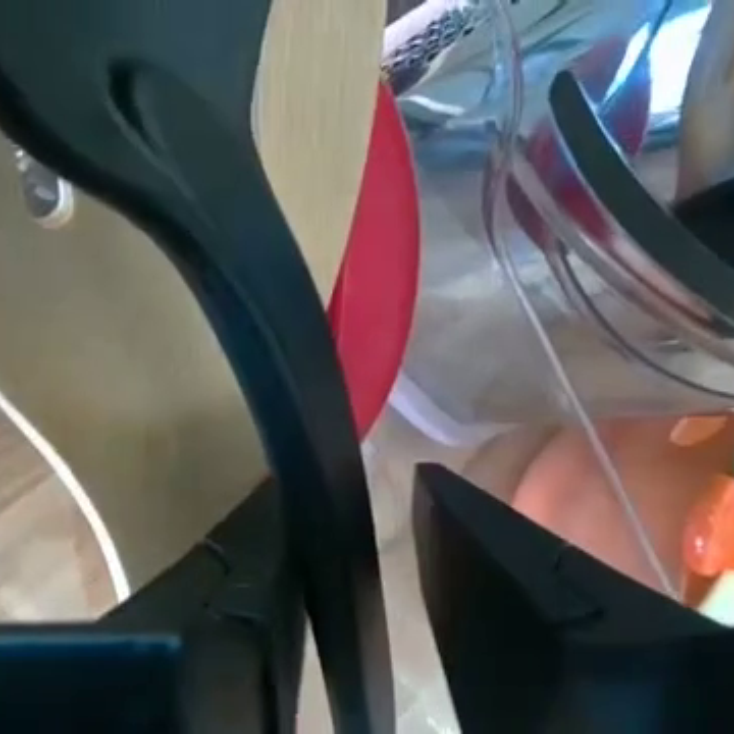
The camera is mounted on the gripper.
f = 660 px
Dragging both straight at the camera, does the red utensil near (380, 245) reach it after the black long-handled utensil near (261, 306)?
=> Yes.
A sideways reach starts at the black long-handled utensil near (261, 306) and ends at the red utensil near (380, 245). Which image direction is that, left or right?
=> Right.
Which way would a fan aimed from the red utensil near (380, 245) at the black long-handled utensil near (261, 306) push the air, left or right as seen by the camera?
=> Left.
